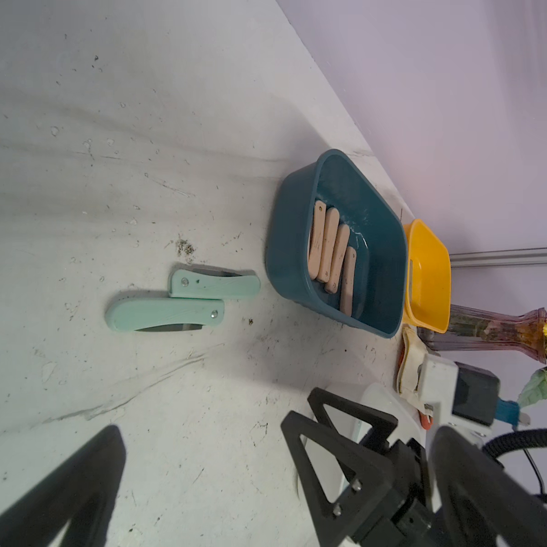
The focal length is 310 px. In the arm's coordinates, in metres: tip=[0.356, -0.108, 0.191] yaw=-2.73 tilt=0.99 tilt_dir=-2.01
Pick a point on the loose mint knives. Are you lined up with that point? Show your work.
Loose mint knives: at (164, 312)
Spot straight below the gripper: (92, 370)
Offset right in the image ≈ 0.045 m
Offset up in the image ≈ 0.036 m
Image right, in the arm's axes = (cos(yaw), sin(yaw)) = (cos(-2.73), sin(-2.73)) = (-0.916, -0.400)
Image up, in the arm's axes = (-sin(yaw), cos(yaw)) = (0.400, -0.916)
Move = offset right × image right + offset up × image up = 0.045 × (-0.916, -0.400) + 0.036 × (0.400, -0.916) = (-0.027, -0.051) m
Target = tip + move = (0.356, -0.108) + (-0.027, -0.051) = (0.329, -0.159) m
Distance to move = √((-0.027)² + (-0.051)²) = 0.058 m
Lined up (within 0.02 m)? 0.058 ≥ 0.02, so no
